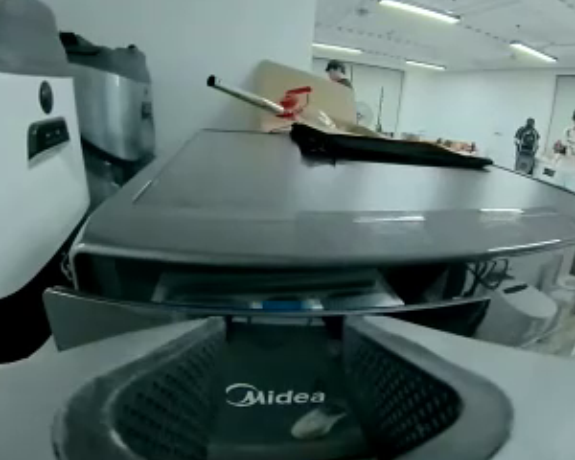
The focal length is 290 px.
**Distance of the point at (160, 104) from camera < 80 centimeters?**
No

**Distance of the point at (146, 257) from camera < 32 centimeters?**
Yes

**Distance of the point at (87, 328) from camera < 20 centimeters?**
Yes

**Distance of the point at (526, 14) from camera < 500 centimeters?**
Yes

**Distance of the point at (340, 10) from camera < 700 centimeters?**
Yes

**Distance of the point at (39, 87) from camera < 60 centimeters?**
Yes

